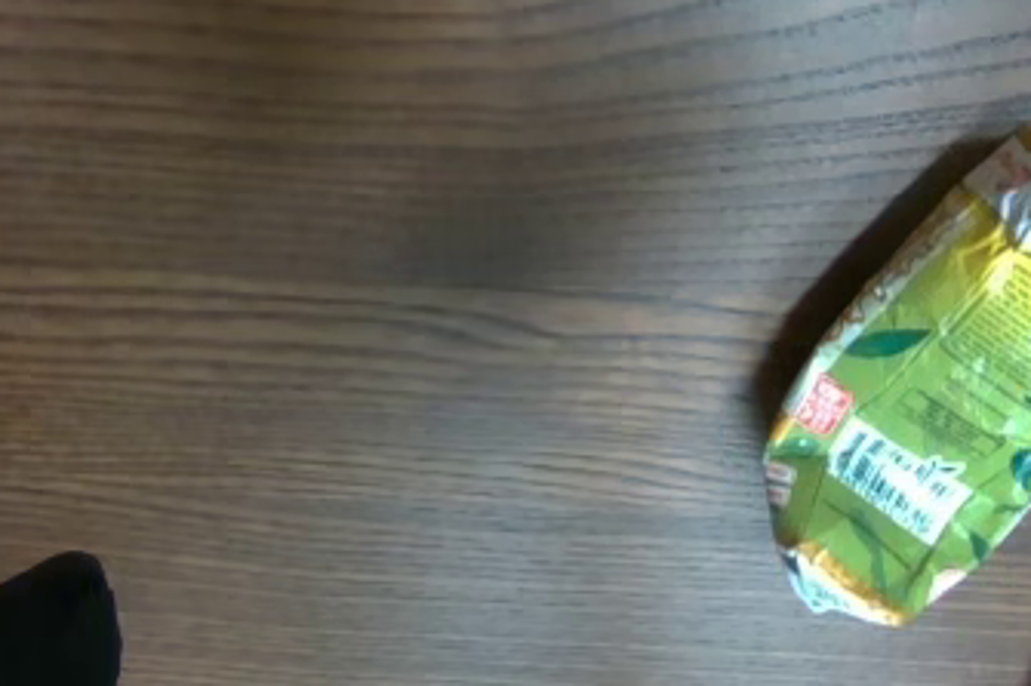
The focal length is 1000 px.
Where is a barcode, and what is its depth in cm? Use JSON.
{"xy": [906, 484], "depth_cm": 26.2}
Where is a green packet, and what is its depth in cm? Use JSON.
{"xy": [974, 352], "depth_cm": 24.4}
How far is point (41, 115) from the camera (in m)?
0.270
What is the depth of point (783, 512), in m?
0.269
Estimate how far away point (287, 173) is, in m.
0.276
